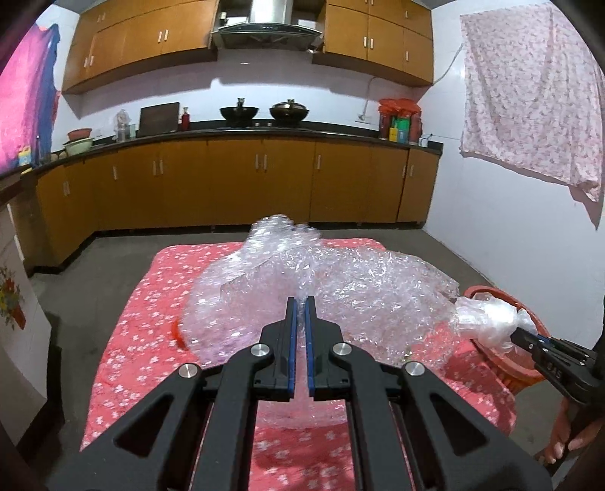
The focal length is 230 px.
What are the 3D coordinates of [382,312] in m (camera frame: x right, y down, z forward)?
(0.045, 0.038, 0.121)

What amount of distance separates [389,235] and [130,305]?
73.87 inches

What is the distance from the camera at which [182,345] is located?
10.34 inches

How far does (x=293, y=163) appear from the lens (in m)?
1.591

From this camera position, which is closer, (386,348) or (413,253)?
(386,348)

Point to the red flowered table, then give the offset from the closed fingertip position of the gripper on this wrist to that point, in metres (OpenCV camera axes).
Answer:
(151,325), offset (-0.226, 0.086, 0.151)

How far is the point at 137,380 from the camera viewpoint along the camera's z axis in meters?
0.194

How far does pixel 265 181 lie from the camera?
161.3 centimetres

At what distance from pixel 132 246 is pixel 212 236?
0.667 m

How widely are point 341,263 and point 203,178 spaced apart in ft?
5.332

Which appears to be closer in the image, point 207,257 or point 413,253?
point 207,257

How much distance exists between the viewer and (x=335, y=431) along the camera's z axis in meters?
0.178

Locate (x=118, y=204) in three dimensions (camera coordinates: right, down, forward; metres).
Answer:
(-1.466, -0.321, 1.420)

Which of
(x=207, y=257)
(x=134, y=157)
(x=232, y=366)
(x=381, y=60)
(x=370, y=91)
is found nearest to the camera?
(x=232, y=366)

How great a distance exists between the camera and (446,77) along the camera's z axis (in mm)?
1393

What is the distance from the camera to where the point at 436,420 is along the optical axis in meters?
0.042

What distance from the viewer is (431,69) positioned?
1.506 m

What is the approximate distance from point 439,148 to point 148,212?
8.284ft

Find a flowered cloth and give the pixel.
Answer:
(529, 94)
